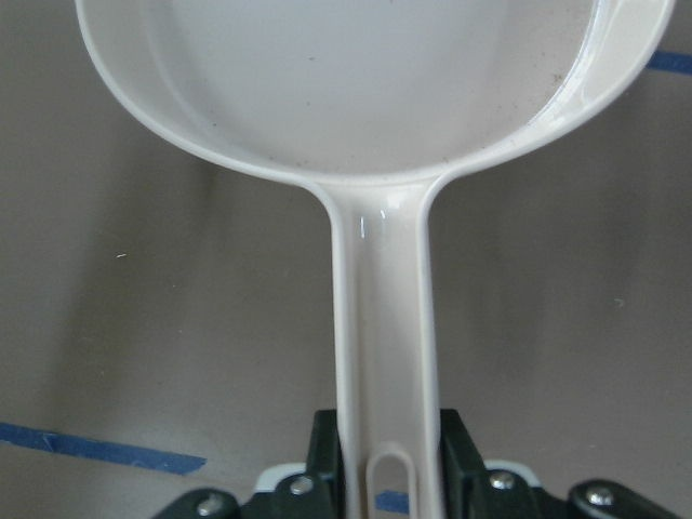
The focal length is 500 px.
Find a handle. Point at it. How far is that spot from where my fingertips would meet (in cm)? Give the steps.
Where the fingertips would meet: pixel (385, 440), depth ~ 16.0 cm
Handle: pixel (387, 408), depth ~ 14.7 cm
Forward = object depth - fingertip depth = 14.7 - 16.0 = -1.3 cm
Right of the fingertips ~ 0.0 cm
Down from the fingertips ~ -1.4 cm
Straight-line distance = sqrt(forward**2 + right**2 + down**2) = sqrt((-1.3)**2 + 0.0**2 + (-1.4)**2) = 1.9 cm
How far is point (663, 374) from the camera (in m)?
0.27
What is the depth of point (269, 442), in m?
0.27
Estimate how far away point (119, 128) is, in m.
0.28
